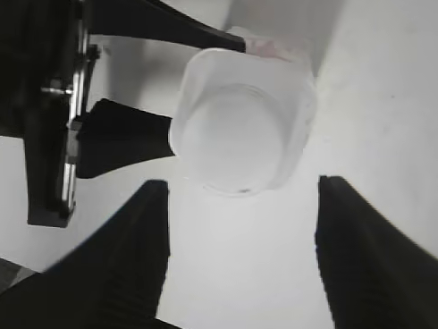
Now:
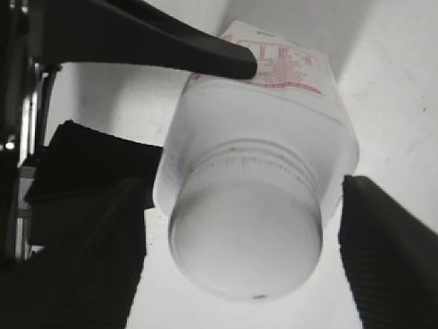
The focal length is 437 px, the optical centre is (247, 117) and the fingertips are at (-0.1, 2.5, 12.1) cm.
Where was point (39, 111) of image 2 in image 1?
[84, 84]
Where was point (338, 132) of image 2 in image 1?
[303, 83]
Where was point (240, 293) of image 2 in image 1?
[228, 187]
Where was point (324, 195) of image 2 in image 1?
[293, 128]
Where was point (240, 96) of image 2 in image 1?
[232, 57]
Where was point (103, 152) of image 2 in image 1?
[130, 118]
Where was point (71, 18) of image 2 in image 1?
[113, 2]
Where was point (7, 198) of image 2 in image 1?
[59, 146]
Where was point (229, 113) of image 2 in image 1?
[224, 68]
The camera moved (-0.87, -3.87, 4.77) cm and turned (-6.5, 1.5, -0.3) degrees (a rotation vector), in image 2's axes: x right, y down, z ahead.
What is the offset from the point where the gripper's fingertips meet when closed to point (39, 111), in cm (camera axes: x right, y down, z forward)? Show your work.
Match in image 1: (84, 84)
Lens distortion: small
Without the rotation = (84, 84) rotated by (6.5, -1.5, 0.3) degrees = (69, 32)
Shift in y = 32 - 111 = -79 px
Pixels from centre = 32 - 117 = -85 px
Depth = (focal length * move down - pixels from centre * move ahead) / shift = (437 * (-3.87) - (-85) * 4.77) / (-79) = (-1691.19 - (-405.45)) / (-79) = -1285.74 / (-79) = 16.3 cm
Right of the camera = (x - centre x) * depth / focal length = (39 - 247) * 16.3 / 437 = -7.8 cm
Down from the camera = (y - centre y) * depth / focal length = (111 - 117) * 16.3 / 437 = -0.2 cm
Offset = (right, down, depth) - fingertips = (-7.8, -0.2, 16.3) - (-0.1, 2.5, 12.1) = (-7.7, -2.7, 4.2) cm
Would closing now pinch that exact spot? no
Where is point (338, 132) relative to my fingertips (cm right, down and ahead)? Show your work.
Match in image 1: (303, 83)
Lens distortion: small
Without the rotation = (303, 83) rotated by (6.5, -1.5, 0.3) degrees = (292, 33)
Shift in y = 33 - 132 = -99 px
Pixels from centre = 33 - 117 = -84 px
Depth = (focal length * move down - pixels from centre * move ahead) / shift = (437 * (-3.87) - (-84) * 4.77) / (-99) = (-1691.19 - (-400.68)) / (-99) = -1290.51 / (-99) = 13.0 cm
Right of the camera = (x - centre x) * depth / focal length = (338 - 247) * 13.0 / 437 = 2.7 cm
Down from the camera = (y - centre y) * depth / focal length = (132 - 117) * 13.0 / 437 = 0.4 cm
Offset = (right, down, depth) - fingertips = (2.7, 0.4, 13.0) - (-0.1, 2.5, 12.1) = (2.8, -2.1, 0.9) cm
Would closing now pinch that exact spot? no
